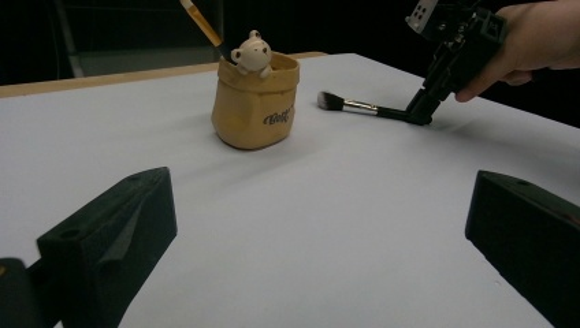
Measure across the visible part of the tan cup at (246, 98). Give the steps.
Real size ≈ 7.4 cm
Opposite edges: (216, 95), (293, 105)
Size in pixels = √((293 - 216)² + (105 - 95)²) = 78 px
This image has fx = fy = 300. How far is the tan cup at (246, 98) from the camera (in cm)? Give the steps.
Depth = focal length · real size / size in pixels = 300 · 7.4 / 78 = 28.5 cm
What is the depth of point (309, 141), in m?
0.320
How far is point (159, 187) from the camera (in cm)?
7.8
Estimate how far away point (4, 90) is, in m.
0.371
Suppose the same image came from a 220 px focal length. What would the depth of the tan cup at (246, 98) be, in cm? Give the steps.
Depth = focal length · real size / size in pixels = 220 · 7.4 / 78 = 20.9 cm
